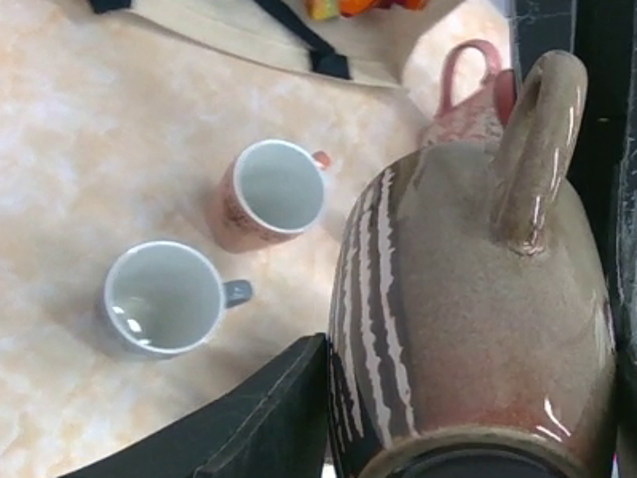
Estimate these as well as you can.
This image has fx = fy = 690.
Question: which one closer to camera, the surface at (x=276, y=363) or the surface at (x=278, y=338)?
Answer: The surface at (x=276, y=363)

Question: How much distance separates the camera from the surface at (x=118, y=443), in millimeters?
Answer: 483 mm

Question: I need to know which is nearer the camera, the surface at (x=117, y=397) or the surface at (x=596, y=189).
Answer: The surface at (x=596, y=189)

Question: Please report the distance between the lens and the surface at (x=594, y=87). Answer in millimeters.
Answer: 182 mm

